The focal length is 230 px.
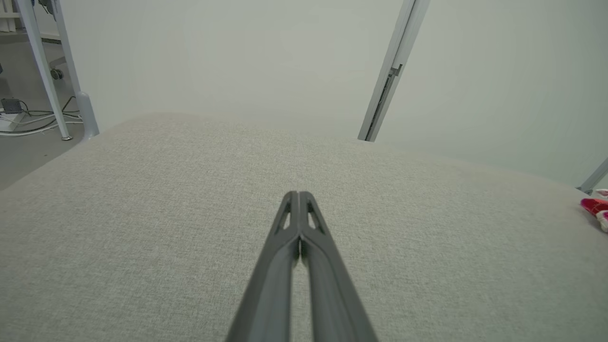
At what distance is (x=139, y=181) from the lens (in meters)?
0.25

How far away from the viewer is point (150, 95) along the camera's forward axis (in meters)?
0.77

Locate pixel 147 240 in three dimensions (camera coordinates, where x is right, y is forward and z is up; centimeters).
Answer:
(-13.4, 19.6, -5.0)

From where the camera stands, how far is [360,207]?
0.27 meters

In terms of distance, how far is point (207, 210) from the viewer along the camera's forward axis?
0.23 m

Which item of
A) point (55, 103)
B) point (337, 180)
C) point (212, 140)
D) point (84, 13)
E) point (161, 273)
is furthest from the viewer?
point (55, 103)

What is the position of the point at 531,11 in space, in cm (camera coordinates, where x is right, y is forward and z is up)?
(64.8, 61.3, 48.8)

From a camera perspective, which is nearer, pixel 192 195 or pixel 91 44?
pixel 192 195

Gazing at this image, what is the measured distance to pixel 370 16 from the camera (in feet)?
2.10

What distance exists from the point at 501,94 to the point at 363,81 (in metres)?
0.47

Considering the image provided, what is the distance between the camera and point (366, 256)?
8.57 inches

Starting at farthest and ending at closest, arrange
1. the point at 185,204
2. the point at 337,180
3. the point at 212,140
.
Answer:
the point at 212,140
the point at 337,180
the point at 185,204

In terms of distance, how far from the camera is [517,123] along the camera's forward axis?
31.39 inches

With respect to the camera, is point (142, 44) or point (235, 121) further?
point (142, 44)

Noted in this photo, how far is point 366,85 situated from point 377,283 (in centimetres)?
68.7

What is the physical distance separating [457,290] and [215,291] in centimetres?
20.8

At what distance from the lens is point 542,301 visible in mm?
210

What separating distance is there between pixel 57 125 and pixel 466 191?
1.61 meters

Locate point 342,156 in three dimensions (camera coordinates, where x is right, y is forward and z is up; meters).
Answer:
(0.063, 0.382, 0.041)

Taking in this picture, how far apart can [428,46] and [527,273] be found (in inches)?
26.73

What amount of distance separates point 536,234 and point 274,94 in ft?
2.34

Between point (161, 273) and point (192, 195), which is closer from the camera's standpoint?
point (161, 273)

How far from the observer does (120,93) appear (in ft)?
2.51
